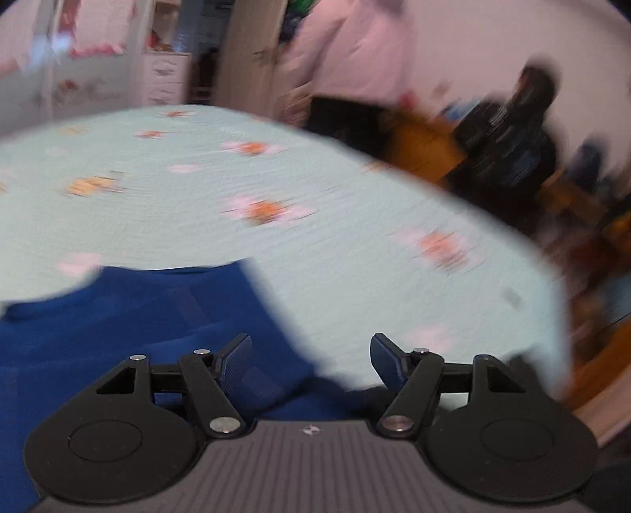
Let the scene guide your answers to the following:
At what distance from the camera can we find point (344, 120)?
4.536ft

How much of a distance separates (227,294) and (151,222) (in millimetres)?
201

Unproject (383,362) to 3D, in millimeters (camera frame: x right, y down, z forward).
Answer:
(32, 41, 120)

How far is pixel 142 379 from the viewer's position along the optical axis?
7.7cm

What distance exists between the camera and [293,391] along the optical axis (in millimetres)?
223

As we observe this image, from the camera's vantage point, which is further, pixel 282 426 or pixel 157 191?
pixel 157 191

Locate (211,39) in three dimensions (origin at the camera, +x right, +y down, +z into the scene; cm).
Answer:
(-129.0, -298.6, 281.9)

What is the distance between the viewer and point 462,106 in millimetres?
1466

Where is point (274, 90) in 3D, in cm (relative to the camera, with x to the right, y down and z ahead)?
(-32.2, -159.0, 227.9)

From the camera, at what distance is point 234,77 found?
2442 millimetres

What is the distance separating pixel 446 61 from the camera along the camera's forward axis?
4.636ft

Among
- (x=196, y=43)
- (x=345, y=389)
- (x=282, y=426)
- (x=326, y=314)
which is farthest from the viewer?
(x=196, y=43)

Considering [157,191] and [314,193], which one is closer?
[157,191]

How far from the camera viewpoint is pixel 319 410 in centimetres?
21.4

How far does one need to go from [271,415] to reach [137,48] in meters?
2.315

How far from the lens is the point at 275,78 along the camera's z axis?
224.3 centimetres

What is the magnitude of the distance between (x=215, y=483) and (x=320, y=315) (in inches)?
10.70

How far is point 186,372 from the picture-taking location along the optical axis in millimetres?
85

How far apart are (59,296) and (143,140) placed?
62.8 cm

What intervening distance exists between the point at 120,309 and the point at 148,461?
24.3 cm

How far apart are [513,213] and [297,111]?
1.250 metres

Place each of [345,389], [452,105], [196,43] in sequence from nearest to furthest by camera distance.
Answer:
[345,389], [452,105], [196,43]

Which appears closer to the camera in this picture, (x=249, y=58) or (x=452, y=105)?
(x=452, y=105)
